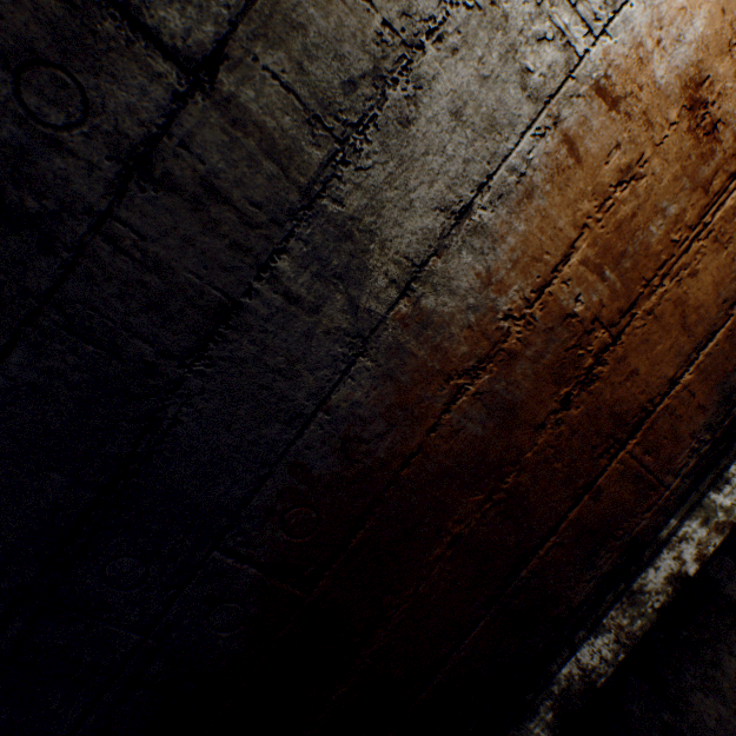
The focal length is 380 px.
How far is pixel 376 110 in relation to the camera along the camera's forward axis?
36.2 inches

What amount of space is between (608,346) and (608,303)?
143 millimetres

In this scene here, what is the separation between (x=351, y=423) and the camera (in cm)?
109

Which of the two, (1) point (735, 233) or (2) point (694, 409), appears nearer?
(1) point (735, 233)

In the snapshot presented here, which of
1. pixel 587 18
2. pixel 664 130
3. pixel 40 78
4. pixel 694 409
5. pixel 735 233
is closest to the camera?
pixel 40 78

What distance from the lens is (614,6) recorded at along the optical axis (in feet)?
3.26

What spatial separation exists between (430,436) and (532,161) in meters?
0.83

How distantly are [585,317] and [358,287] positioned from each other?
737mm

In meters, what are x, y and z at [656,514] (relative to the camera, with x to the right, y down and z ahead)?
(1.12, 0.57, 1.47)

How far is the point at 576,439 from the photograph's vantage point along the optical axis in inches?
50.9

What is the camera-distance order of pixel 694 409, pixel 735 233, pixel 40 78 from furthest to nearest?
pixel 694 409, pixel 735 233, pixel 40 78

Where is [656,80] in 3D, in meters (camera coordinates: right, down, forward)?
(0.81, -0.81, 1.07)

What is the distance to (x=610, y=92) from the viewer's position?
104cm

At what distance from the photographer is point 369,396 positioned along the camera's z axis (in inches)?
42.7

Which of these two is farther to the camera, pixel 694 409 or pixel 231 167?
pixel 694 409

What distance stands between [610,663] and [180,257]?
6.80 ft

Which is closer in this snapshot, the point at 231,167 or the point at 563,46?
the point at 231,167

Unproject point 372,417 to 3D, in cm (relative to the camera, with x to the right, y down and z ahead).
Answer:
(1, 15, 110)

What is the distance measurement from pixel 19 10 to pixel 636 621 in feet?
8.12

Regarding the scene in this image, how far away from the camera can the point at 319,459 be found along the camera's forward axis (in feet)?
3.59

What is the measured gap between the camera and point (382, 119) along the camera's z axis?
3.04 ft

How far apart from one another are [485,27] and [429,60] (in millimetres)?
169

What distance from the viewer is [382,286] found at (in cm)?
102
